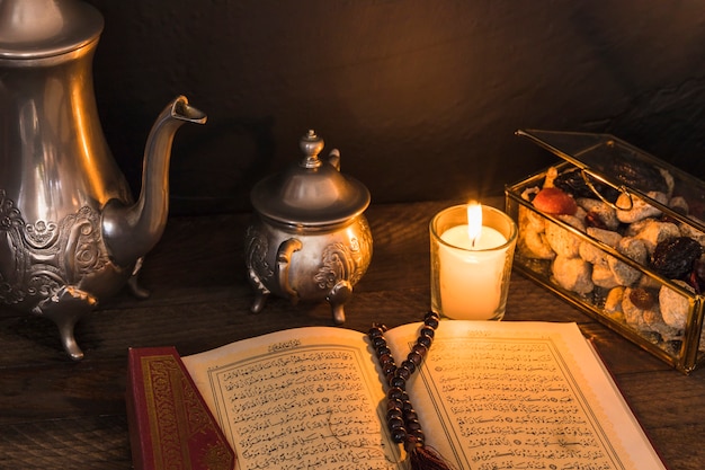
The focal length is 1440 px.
- Does the teapot lid near <311, 191> measure less than 1 inch from side to side? Reply YES or NO.
= NO
- From this photo, how wide is the dried date near <676, 257>, in inches? Number only.
= 0.9
- Give your best guess for how wide the glass candle holder near <471, 263> is. Give it in inches. Number only.
= 1.9
- Determine the physical width of the silver teapot near <308, 232>. Give it in inches. Number only.
= 2.8
- How far away from the viewer does the glass candle holder near <471, 263> sit, in inches? Number only.
= 33.1
- Okay, and how long is the glass candle holder near <471, 263>, in inches? Number only.
= 2.7
